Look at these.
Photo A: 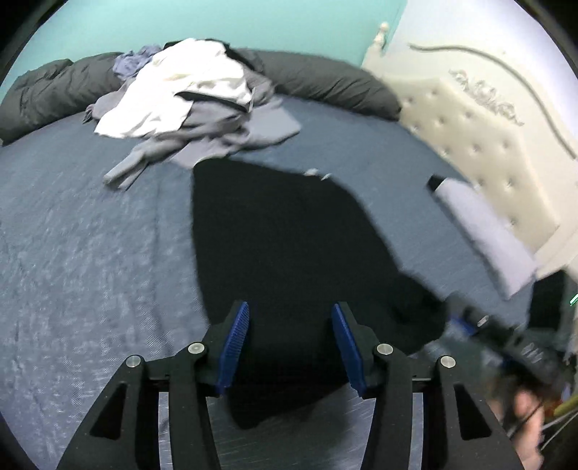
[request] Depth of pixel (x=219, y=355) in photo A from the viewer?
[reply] The depth is 7.1 centimetres.
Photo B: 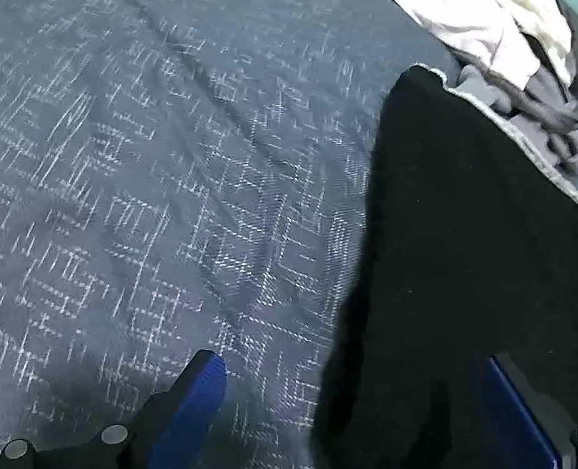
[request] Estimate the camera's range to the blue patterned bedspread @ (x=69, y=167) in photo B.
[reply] Somewhere near 13.2 centimetres.
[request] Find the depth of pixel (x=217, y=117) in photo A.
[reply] Estimated at 33.2 centimetres.
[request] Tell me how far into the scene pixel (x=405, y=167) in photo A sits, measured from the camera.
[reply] Maybe 55.5 centimetres.
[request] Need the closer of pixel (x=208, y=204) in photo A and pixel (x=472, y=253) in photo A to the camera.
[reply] The nearer one is pixel (x=208, y=204) in photo A.
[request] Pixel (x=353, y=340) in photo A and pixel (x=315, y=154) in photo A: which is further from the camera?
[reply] Pixel (x=315, y=154) in photo A is deeper.
